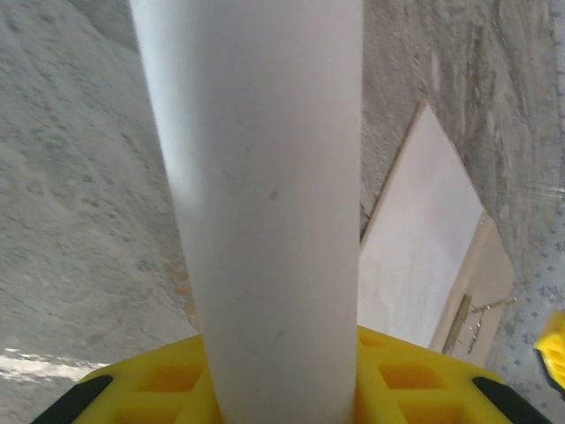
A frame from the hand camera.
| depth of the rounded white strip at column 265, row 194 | 4 cm |
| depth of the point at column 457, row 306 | 45 cm |
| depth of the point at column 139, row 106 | 14 cm |
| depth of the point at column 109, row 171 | 14 cm |
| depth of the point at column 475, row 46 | 33 cm |
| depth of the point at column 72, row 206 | 13 cm |
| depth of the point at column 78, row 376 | 15 cm |
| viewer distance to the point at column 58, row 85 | 12 cm |
